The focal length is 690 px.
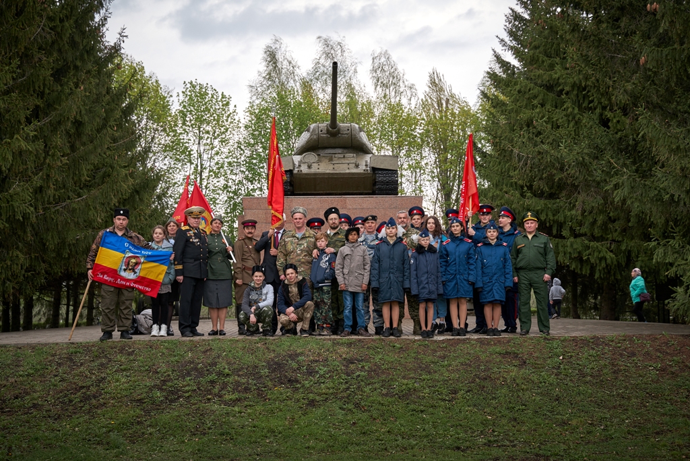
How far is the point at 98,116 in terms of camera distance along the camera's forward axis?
1535 cm

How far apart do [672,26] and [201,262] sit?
24.6ft

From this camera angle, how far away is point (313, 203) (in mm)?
14164

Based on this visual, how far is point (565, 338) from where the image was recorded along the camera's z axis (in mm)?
9031

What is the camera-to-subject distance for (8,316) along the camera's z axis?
54.3ft

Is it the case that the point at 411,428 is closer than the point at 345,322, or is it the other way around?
the point at 411,428

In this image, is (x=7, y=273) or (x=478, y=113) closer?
(x=7, y=273)

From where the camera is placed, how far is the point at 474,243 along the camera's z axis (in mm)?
9938

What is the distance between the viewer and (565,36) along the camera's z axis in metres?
13.4

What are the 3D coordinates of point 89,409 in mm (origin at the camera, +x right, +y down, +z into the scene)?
(-2567, 1797, 6984)

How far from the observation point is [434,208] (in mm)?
35125

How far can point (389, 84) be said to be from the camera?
35.7 meters

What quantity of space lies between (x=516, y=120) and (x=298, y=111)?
44.2 feet

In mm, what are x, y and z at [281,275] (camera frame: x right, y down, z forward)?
(-874, 626, 9625)

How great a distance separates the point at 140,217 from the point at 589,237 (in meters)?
11.1

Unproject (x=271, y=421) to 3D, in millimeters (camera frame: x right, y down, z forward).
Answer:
(-712, 1841, 6699)

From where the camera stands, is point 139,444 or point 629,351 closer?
point 139,444

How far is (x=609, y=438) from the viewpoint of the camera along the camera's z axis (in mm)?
6398

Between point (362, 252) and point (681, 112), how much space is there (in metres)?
5.37

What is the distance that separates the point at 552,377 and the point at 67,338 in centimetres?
688

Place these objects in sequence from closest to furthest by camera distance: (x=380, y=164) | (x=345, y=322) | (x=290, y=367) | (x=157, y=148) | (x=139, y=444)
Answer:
(x=139, y=444) < (x=290, y=367) < (x=345, y=322) < (x=380, y=164) < (x=157, y=148)

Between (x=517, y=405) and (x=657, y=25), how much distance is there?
7171 millimetres

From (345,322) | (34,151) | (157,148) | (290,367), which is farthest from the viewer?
(157,148)
